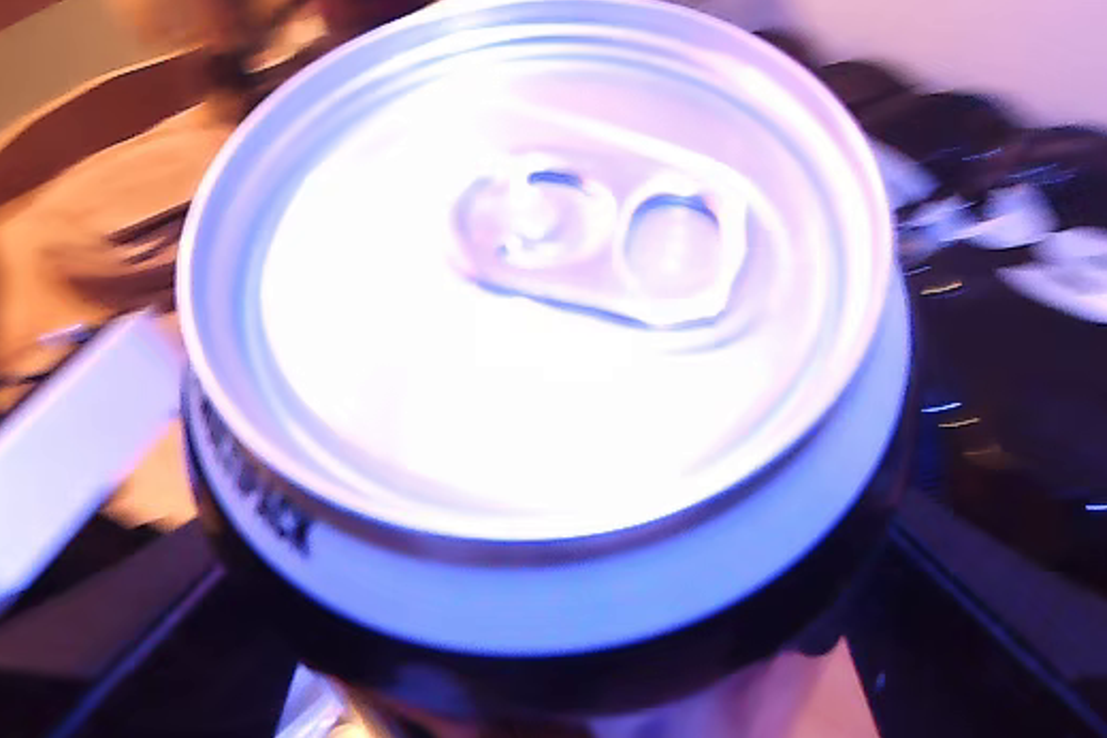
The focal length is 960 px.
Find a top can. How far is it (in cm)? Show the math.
Location: (536, 265)
Edges: (180, 267), (890, 267)
Apparent size = 890 − 180 = 710 px
Real size ≈ 5.9 cm
Distance from the camera = focal length × real size ÷ apparent size = 960 × 5.9 ÷ 710 = 8.0 cm
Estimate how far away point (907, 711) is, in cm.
10.3
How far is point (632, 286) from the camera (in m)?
0.083
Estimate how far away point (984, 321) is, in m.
0.423
